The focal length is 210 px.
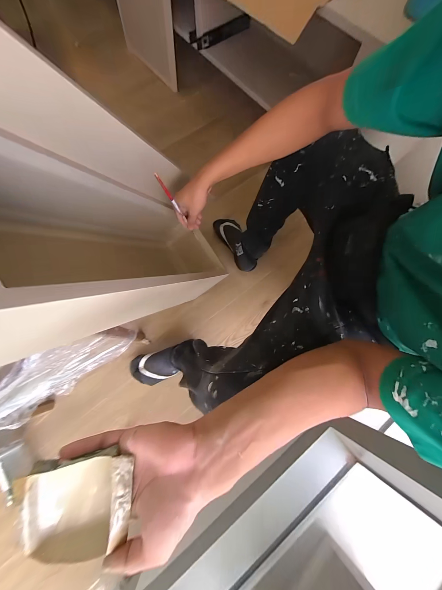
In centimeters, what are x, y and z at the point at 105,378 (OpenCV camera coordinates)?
(-42.0, 30.4, 76.9)

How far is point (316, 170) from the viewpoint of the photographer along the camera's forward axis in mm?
541

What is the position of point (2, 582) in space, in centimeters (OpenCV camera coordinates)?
(-65.9, 86.6, 63.9)

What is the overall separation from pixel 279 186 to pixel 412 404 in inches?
23.18

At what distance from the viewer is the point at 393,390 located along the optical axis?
0.784ft

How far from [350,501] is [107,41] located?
8.971 ft

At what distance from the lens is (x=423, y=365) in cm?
22.8

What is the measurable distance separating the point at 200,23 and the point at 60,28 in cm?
95.9

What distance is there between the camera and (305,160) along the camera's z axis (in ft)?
1.772

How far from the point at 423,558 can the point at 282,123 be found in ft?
4.941

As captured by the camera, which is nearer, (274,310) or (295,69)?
(274,310)

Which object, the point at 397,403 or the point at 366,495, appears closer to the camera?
the point at 397,403

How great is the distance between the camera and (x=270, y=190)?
653 millimetres

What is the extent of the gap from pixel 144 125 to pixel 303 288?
114.2 cm

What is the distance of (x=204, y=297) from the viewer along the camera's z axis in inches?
33.18

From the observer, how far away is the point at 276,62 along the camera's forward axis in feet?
3.053

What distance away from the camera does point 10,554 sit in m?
0.655

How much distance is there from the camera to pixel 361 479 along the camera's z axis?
3.434 feet

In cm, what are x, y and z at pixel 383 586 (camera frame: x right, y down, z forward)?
(51.0, 91.6, 66.6)

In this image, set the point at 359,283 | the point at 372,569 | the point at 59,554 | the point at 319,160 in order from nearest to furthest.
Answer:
the point at 59,554, the point at 359,283, the point at 319,160, the point at 372,569

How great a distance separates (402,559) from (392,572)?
0.315ft

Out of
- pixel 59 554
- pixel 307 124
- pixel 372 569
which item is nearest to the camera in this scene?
pixel 59 554
